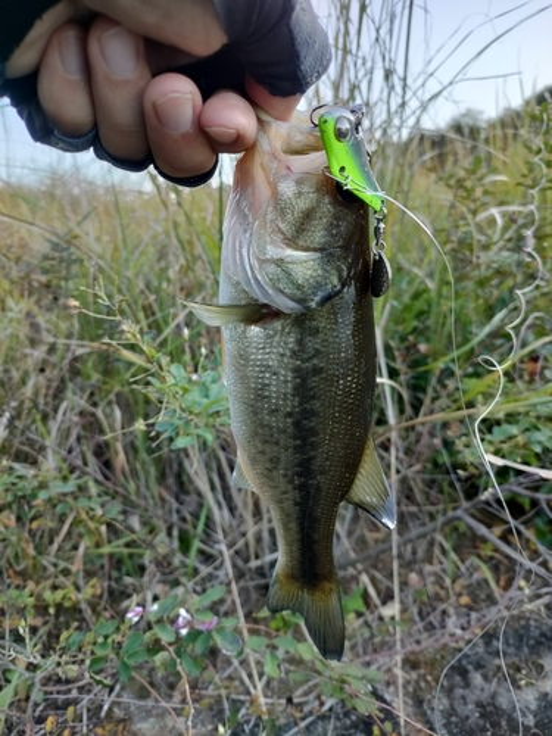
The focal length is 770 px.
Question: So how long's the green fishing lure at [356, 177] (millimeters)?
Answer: 65 millimetres.

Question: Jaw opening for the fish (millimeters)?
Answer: 57 millimetres.

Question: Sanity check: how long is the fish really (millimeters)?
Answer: 207 millimetres.

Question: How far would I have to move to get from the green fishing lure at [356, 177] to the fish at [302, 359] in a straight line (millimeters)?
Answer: 72 millimetres.

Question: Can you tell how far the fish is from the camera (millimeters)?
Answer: 297 millimetres.

